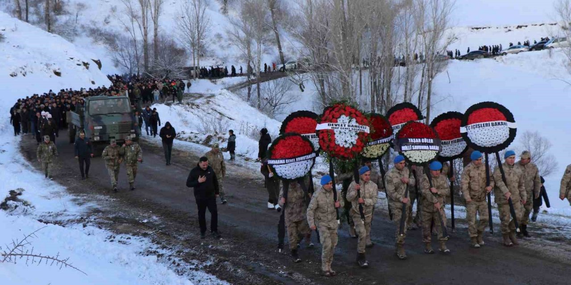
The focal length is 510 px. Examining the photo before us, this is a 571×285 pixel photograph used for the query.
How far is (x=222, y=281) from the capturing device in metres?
8.03

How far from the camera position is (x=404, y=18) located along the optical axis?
32.3 m

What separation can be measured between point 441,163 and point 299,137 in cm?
292

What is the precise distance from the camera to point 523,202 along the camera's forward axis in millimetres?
9578

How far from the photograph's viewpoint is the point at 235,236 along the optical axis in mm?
10219

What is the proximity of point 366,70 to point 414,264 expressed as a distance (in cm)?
2784

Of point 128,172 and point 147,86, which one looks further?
point 147,86

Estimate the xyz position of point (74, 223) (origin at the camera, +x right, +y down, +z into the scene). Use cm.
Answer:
(-473, 182, 1130)

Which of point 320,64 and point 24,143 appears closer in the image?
point 24,143

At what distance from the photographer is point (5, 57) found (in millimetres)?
36094

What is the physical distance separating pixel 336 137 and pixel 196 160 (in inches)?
406

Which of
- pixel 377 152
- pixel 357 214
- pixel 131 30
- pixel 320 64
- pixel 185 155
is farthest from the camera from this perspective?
pixel 131 30

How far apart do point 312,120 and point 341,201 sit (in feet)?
6.62

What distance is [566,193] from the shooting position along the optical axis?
10.1 m

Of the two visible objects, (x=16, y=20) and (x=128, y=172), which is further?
(x=16, y=20)

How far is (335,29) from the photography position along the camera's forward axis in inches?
1110

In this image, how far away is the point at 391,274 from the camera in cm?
798

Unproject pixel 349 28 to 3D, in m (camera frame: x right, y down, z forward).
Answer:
(3.56, -6.36, 28.09)

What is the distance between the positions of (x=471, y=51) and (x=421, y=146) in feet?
156

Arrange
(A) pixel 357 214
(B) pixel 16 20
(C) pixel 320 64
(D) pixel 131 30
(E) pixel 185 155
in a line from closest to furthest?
(A) pixel 357 214
(E) pixel 185 155
(C) pixel 320 64
(B) pixel 16 20
(D) pixel 131 30

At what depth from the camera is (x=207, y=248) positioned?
377 inches

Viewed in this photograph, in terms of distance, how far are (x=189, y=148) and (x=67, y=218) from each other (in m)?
9.44

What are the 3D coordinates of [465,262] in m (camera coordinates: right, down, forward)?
(2.97, 1.97, 8.30)
